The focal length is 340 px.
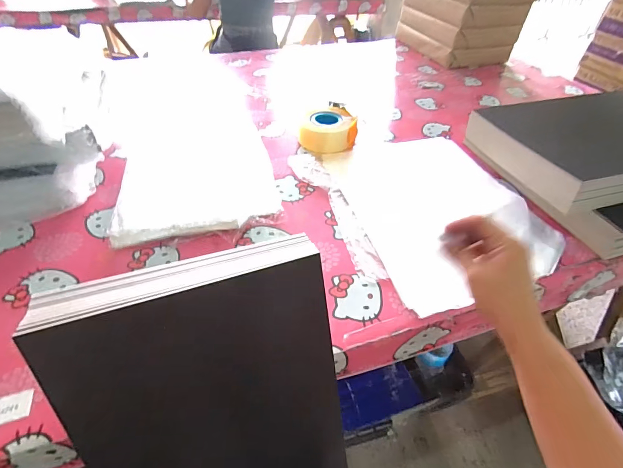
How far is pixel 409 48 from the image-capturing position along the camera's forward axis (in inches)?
51.11

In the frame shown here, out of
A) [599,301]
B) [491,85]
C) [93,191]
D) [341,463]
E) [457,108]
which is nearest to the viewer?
[341,463]

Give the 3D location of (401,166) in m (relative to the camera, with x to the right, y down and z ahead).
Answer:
(0.191, -0.143, 0.723)

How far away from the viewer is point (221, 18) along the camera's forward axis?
1.624m

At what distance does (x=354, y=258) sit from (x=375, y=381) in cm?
53.7

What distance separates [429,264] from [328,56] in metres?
1.094

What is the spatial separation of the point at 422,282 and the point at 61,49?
1.325m

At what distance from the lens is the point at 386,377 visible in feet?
3.054

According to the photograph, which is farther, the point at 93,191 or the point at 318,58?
the point at 318,58

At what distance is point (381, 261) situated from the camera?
53.1 centimetres

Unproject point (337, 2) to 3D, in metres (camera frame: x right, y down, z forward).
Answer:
(0.156, -1.371, 2.034)

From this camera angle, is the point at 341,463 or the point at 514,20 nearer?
the point at 341,463

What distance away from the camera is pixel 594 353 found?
0.954 metres

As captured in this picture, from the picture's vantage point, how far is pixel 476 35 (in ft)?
3.610

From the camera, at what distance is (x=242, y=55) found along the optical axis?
1.242 metres

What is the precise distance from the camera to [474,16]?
3.456 feet

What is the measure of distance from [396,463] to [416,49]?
4.630 feet

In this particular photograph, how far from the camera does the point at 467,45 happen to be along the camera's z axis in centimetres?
111.6

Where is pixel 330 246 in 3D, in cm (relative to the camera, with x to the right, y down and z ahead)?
(3.0, 2.0, 55.4)

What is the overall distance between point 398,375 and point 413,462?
13.73 inches

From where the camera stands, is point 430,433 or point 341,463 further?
point 430,433

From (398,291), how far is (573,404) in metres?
0.245

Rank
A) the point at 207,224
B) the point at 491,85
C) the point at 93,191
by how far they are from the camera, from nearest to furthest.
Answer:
the point at 207,224 → the point at 93,191 → the point at 491,85
